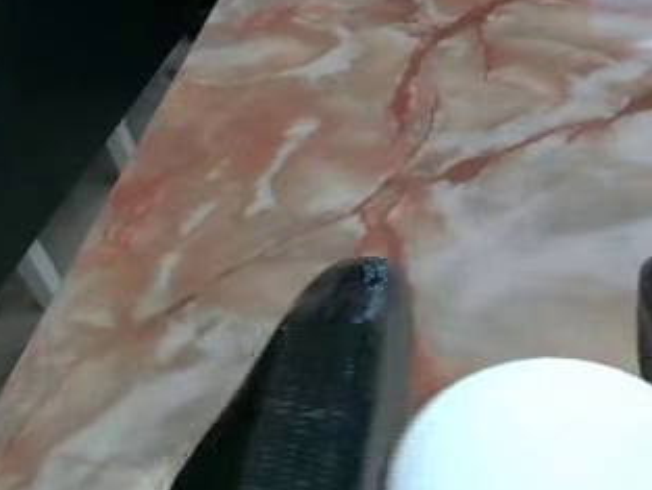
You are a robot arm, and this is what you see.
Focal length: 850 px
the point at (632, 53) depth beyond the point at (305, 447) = 326 millimeters.
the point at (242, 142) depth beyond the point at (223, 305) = 95 millimeters.
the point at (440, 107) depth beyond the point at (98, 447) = 114 millimeters.
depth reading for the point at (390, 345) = 79 millimeters.
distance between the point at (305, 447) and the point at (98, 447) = 234 millimeters.
